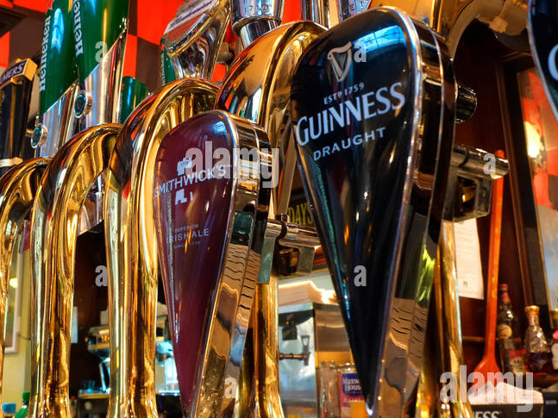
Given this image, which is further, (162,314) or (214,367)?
(162,314)

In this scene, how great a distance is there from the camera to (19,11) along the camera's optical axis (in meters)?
2.23

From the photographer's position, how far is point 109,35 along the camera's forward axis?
58 cm

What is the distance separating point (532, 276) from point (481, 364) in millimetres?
435

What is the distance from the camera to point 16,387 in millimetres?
2205

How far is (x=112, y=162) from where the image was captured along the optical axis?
16.7 inches

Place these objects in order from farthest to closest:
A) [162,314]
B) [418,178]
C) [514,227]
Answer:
[514,227], [162,314], [418,178]

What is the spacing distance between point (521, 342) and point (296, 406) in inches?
43.1

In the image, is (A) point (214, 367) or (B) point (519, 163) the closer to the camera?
(A) point (214, 367)

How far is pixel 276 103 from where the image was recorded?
35 cm

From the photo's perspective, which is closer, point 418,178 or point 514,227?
point 418,178

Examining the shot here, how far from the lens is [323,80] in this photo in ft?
0.89

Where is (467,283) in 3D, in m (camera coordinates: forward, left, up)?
(2.98, -0.71, -0.28)

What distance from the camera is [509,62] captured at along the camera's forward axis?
3138 mm

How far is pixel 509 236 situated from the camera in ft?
9.92

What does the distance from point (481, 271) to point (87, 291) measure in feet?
4.87

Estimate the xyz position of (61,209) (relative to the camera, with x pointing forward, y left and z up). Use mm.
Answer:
(456, 129, 0)

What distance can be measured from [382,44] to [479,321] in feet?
9.82

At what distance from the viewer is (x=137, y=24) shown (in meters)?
3.19

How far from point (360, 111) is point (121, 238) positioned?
190mm

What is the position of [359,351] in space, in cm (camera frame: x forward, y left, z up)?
(24, -2, -4)

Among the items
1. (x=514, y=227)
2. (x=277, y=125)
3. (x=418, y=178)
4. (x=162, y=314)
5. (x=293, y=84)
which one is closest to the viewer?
(x=418, y=178)

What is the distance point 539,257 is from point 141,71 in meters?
1.73
